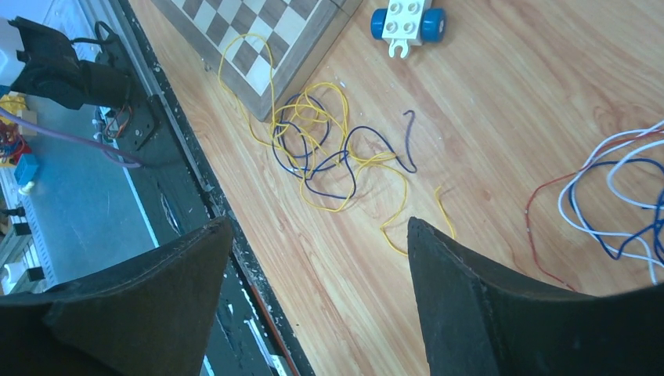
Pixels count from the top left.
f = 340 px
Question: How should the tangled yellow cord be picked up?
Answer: Grip a loose end and lift slowly so the tangle doesn't tighten.

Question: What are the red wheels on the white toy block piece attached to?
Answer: The wheels are blue, not red, and are on the white block piece.

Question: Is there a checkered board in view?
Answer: Yes, at the top.

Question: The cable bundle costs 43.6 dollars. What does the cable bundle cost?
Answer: 43.6 dollars

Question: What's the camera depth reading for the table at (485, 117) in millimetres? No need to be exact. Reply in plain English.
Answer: That's 282 millimetres.

